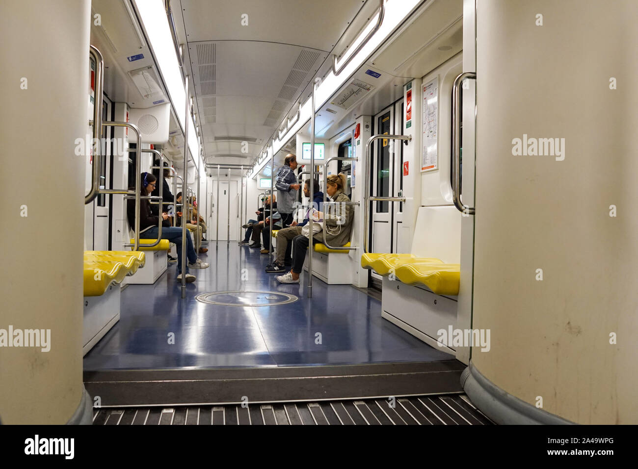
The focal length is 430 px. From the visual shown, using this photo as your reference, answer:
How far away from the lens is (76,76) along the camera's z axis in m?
1.42

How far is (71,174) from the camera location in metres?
1.40

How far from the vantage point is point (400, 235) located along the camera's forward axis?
4.51 m

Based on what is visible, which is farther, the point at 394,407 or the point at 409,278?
the point at 409,278

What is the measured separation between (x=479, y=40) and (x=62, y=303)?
6.66 feet

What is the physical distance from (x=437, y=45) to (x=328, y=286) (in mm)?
3046

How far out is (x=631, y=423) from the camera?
1347 millimetres

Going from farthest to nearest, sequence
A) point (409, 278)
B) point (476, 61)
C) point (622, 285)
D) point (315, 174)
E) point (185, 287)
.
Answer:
point (315, 174) → point (185, 287) → point (409, 278) → point (476, 61) → point (622, 285)

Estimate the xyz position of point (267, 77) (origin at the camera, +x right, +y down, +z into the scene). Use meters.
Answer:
(-0.64, -1.96, 5.33)

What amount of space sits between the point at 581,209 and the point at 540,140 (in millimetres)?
300

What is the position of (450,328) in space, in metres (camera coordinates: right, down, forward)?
(0.81, 0.58, 2.62)

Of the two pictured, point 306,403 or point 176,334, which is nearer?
point 306,403

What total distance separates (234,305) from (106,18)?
2.49 meters

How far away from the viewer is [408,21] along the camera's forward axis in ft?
10.1

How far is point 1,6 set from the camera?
3.50 feet

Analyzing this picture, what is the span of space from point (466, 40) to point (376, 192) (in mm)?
3240

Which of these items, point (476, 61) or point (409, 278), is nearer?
point (476, 61)

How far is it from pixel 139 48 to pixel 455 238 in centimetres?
308

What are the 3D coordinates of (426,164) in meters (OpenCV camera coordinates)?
(1.02, -0.66, 4.05)

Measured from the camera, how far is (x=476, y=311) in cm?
198

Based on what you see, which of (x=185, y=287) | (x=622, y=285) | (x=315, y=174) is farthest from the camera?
(x=315, y=174)

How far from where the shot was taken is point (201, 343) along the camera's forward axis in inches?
106

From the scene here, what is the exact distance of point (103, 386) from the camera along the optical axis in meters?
1.93
